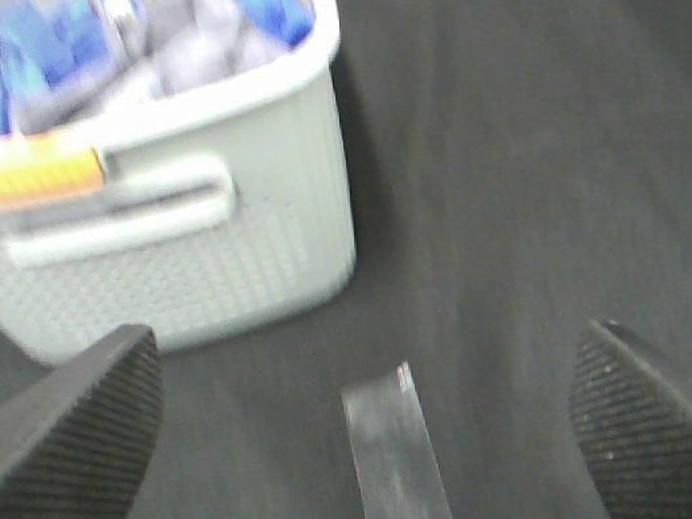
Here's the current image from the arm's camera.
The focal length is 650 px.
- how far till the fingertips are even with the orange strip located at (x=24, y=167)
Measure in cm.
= 16.7
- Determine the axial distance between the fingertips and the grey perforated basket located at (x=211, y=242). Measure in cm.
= 22.6
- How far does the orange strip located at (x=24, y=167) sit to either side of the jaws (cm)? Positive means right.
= -14.3
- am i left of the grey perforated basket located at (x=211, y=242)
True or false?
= false
